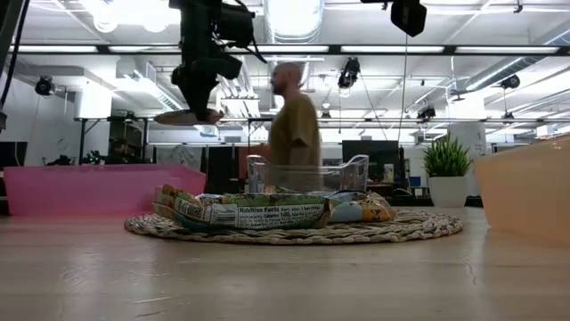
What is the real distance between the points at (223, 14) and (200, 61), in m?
0.14
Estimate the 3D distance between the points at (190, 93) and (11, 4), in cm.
26.4
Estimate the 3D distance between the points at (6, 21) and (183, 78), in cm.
25.1
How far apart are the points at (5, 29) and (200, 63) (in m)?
0.27
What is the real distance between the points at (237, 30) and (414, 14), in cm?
31.1
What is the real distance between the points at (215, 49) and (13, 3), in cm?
28.8
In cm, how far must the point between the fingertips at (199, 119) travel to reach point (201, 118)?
1.1
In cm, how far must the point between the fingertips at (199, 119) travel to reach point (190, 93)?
5.5
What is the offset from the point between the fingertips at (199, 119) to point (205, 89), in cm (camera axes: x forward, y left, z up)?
-2.0, -1.7, 5.2
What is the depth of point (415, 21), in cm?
44.2
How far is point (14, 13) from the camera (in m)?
0.42
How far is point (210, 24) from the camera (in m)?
0.54
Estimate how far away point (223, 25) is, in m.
0.54
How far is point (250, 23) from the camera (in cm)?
55.8
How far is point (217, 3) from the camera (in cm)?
54.7
